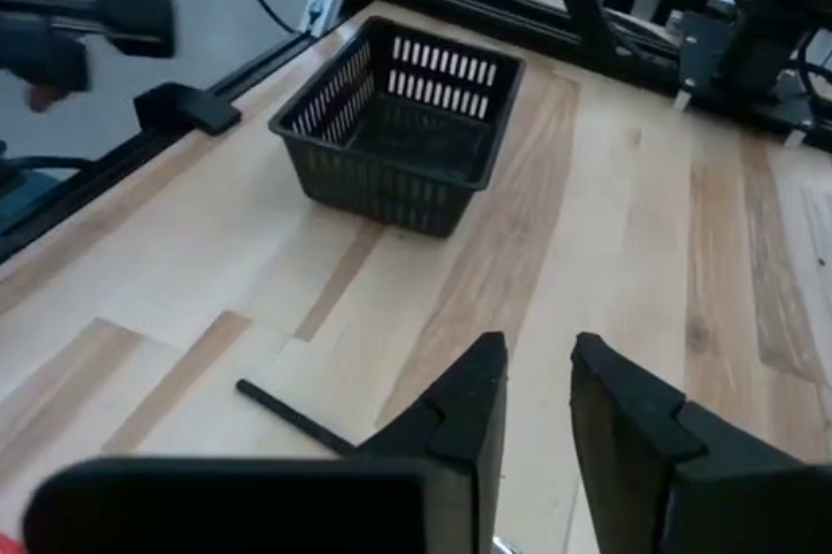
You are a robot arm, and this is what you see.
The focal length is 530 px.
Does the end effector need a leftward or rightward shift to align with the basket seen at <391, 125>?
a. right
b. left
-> b.
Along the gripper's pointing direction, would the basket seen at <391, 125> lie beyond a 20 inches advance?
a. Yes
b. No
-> b.
